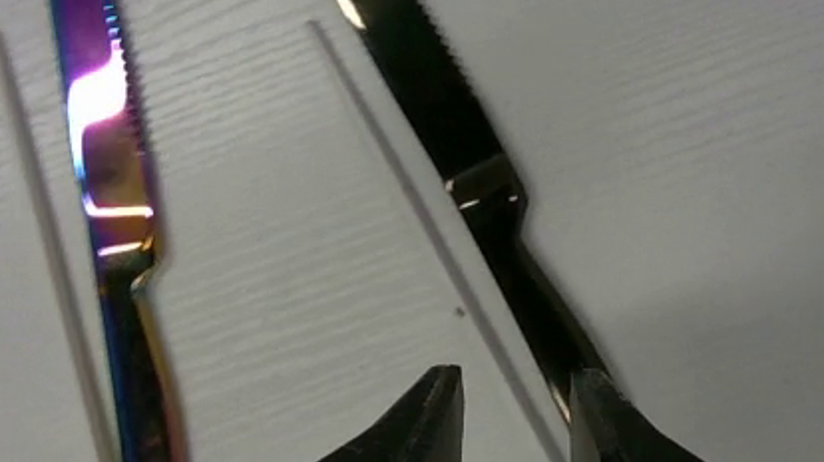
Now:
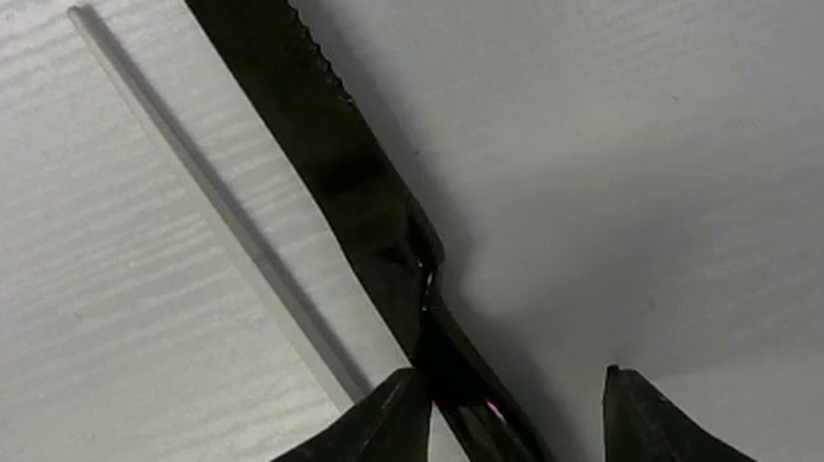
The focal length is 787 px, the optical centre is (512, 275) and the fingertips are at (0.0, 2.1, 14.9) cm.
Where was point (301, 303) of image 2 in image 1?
[430, 239]
